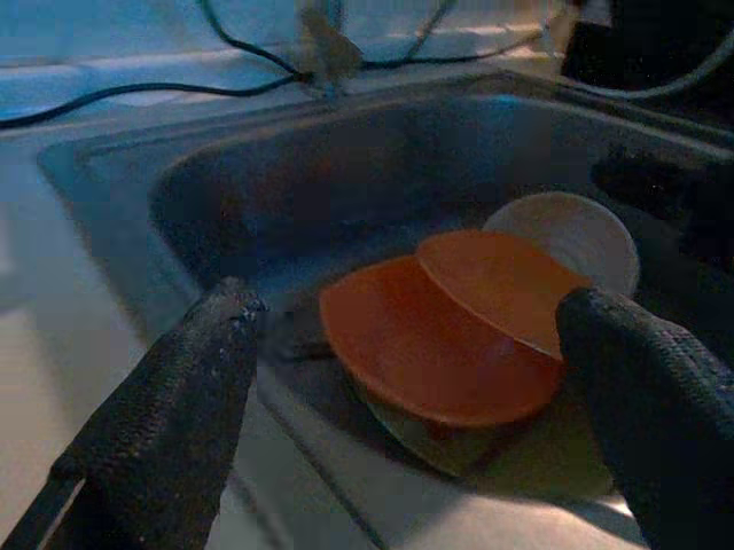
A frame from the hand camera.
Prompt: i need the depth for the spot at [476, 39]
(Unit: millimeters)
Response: Approx. 626 mm

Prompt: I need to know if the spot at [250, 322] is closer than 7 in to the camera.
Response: Yes

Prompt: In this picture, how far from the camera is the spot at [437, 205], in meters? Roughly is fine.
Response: Approx. 0.54 m

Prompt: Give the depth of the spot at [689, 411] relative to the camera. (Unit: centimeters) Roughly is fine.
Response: Approx. 6 cm

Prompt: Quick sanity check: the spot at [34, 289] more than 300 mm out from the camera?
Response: No

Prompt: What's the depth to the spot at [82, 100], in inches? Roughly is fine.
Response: Approx. 14 in

